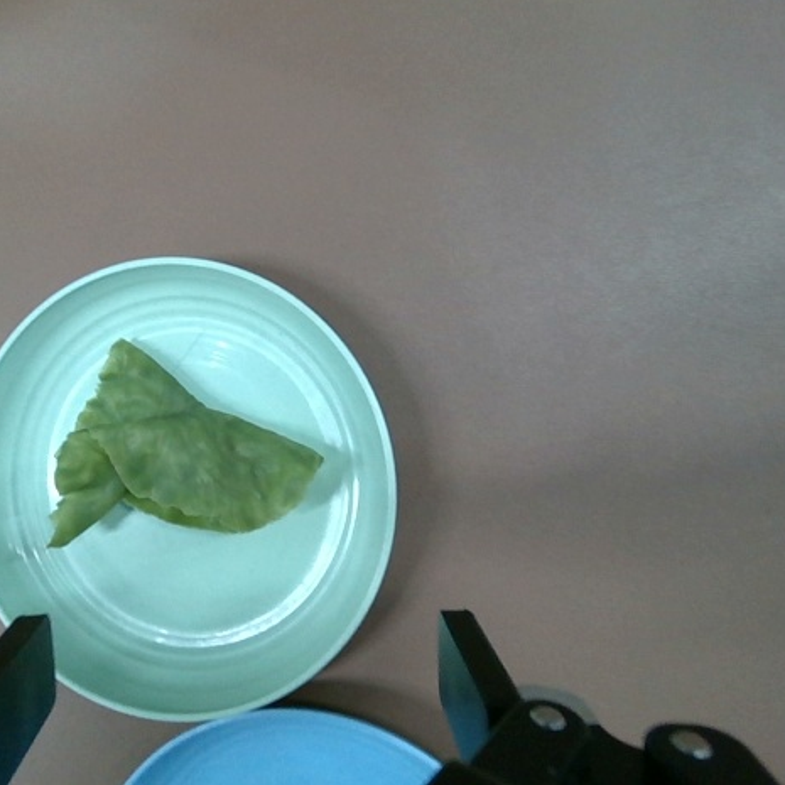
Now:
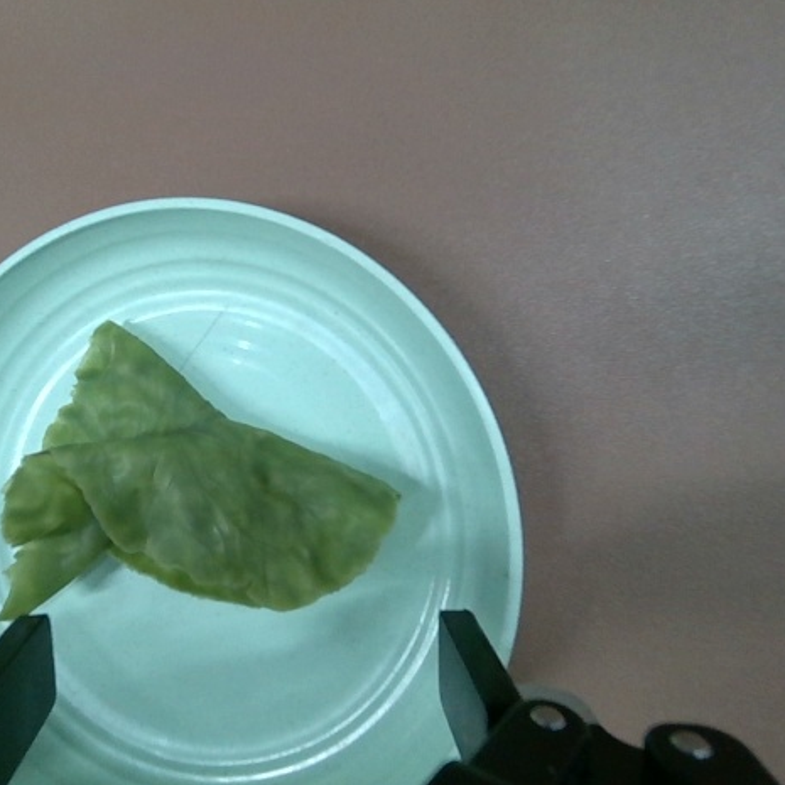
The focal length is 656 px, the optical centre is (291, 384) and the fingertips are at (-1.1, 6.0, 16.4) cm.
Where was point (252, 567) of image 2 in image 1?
[222, 504]
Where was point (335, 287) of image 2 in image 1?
[278, 317]
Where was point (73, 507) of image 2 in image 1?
[100, 468]
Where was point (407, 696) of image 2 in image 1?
[326, 591]
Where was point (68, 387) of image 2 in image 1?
[93, 386]
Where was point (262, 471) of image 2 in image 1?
[230, 442]
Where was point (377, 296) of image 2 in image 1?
[305, 324]
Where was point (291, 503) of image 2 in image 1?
[248, 463]
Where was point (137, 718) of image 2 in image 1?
[143, 617]
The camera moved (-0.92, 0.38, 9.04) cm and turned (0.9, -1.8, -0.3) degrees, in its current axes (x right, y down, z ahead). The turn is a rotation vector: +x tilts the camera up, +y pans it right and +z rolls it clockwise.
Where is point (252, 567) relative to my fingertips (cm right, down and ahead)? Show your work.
Match in image 1: (222, 504)
Lens distortion: small
Without the rotation = (222, 504) rotated by (-0.9, 1.8, 0.3) degrees = (242, 514)
Parallax in y = 514 − 567 = -53 px
Pixels from centre = 514 − 384 = 130 px
Depth = (focal length × move down − pixels from centre × move ahead) ÷ parallax = (656 × 0.38 − 130 × 9.04) ÷ (-53) = (249.28 − 1175.2) ÷ (-53) = -925.92 ÷ (-53) = 17.5 cm
Right of the camera = (x − centre x) × depth ÷ focal length = (252 − 291) × 17.5 ÷ 656 = -1.0 cm
Down from the camera = (y − centre y) × depth ÷ focal length = (567 − 384) × 17.5 ÷ 656 = 4.9 cm
Offset = (right, down, depth) − fingertips = (-1.0, 4.9, 17.5) − (-1.1, 6.0, 16.4) = (0.1, -1.1, 1.1) cm
If I closed now, would that point be between the fingertips? maybe
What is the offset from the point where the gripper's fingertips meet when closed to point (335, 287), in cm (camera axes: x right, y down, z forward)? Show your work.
Match in image 1: (278, 317)
Lens distortion: small
Without the rotation = (278, 317) rotated by (-0.9, 1.8, 0.3) degrees = (299, 327)
Parallax in y = 327 − 287 = 40 px
Pixels from centre = 327 − 384 = -57 px
Depth = (focal length × move down − pixels from centre × move ahead) ÷ parallax = (656 × 0.38 − (-57) × 9.04) ÷ 40 = (249.28 − (-515.28)) ÷ 40 = 764.56 ÷ 40 = 19.1 cm
Right of the camera = (x − centre x) × depth ÷ focal length = (335 − 291) × 19.1 ÷ 656 = 1.3 cm
Down from the camera = (y − centre y) × depth ÷ focal length = (287 − 384) × 19.1 ÷ 656 = -2.8 cm
Offset = (right, down, depth) − fingertips = (1.3, -2.8, 19.1) − (-1.1, 6.0, 16.4) = (2.4, -8.8, 2.7) cm
If I closed now, would that point be between the fingertips? no
